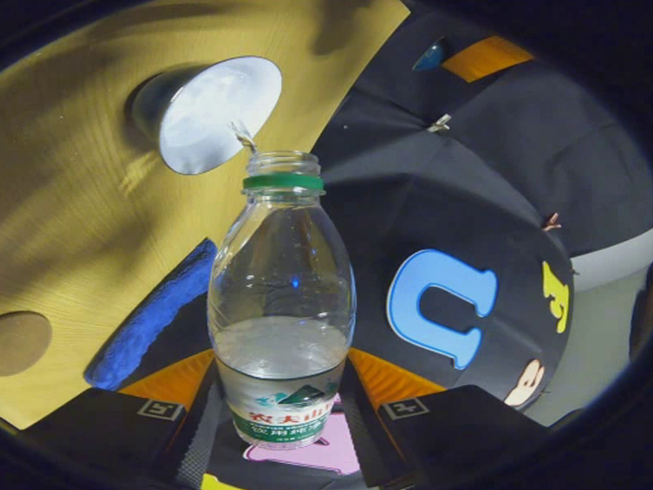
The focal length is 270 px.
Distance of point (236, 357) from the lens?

~0.094 metres

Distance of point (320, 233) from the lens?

~0.103 metres

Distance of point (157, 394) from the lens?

~0.075 metres

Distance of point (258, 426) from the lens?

~0.099 metres

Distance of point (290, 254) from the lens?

~0.096 metres

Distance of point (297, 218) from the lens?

~0.101 metres

